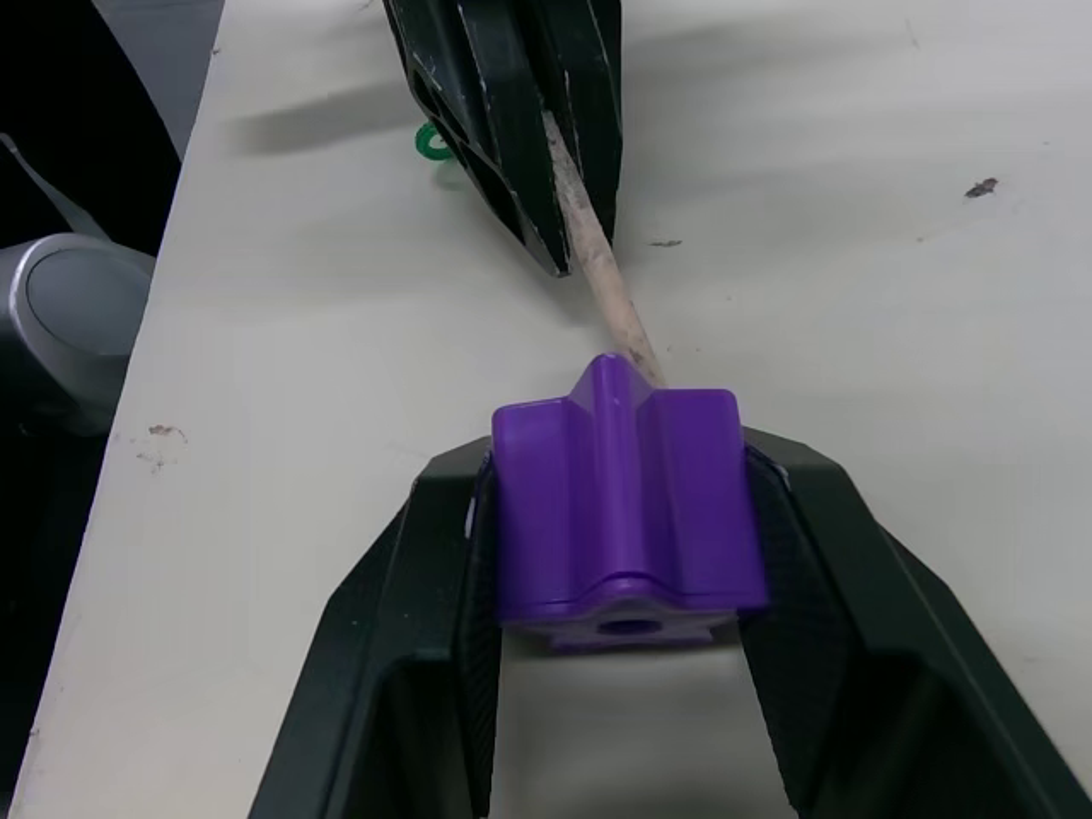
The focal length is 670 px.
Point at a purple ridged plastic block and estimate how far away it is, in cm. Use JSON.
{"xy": [627, 516], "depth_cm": 7.0}
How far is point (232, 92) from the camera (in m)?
0.16
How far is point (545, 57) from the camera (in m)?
0.10
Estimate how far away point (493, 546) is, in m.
0.08
